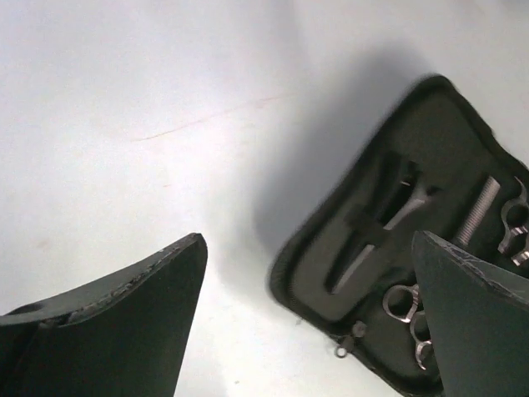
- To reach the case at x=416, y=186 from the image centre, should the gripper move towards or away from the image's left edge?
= away from
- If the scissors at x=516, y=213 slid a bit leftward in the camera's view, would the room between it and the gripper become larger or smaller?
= smaller
